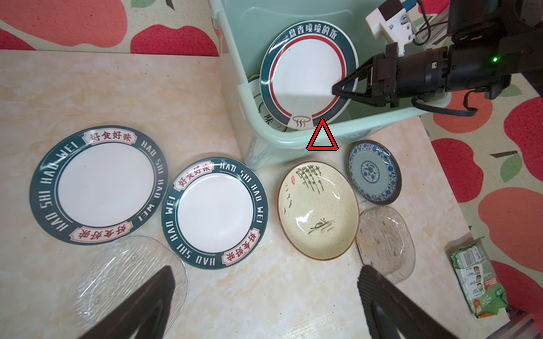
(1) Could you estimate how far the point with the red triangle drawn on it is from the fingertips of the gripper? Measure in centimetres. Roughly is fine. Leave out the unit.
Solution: 17
